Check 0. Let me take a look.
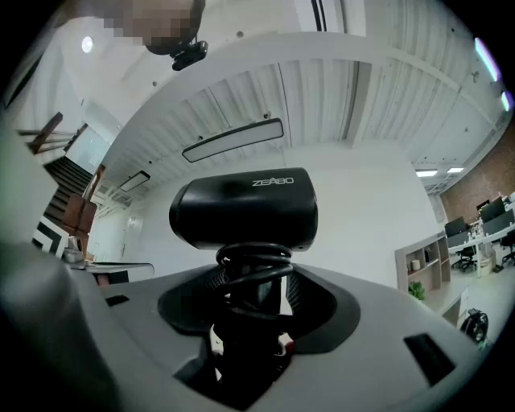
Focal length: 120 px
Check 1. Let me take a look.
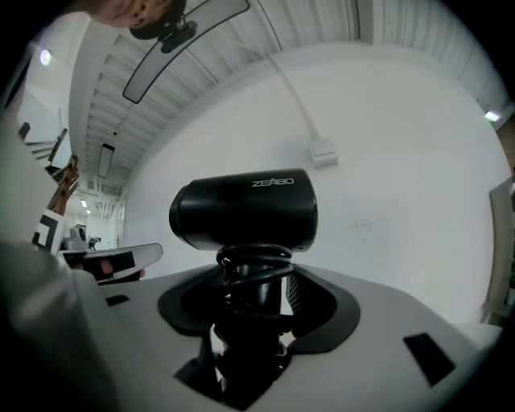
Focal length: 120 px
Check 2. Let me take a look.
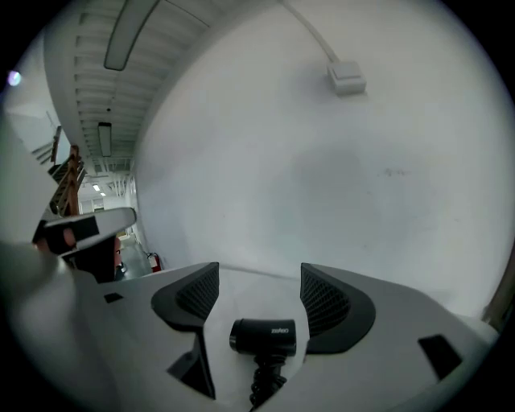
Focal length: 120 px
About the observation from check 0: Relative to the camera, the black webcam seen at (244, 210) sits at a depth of 8.9 cm.
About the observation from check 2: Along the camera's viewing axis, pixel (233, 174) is 45.1 cm out.
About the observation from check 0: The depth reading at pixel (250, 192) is 9.2 cm.
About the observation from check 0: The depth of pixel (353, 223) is 101.7 cm.
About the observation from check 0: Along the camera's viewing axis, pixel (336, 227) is 106.2 cm out.
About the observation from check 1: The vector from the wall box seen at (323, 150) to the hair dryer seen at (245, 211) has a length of 40.0 cm.
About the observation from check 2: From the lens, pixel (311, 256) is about 34.4 cm away.
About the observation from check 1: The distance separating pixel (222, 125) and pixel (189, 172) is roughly 36.8 cm.
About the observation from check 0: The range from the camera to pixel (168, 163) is 183.4 cm.
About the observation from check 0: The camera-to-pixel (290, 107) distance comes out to 110.7 cm.
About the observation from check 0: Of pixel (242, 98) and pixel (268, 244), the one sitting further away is pixel (242, 98).
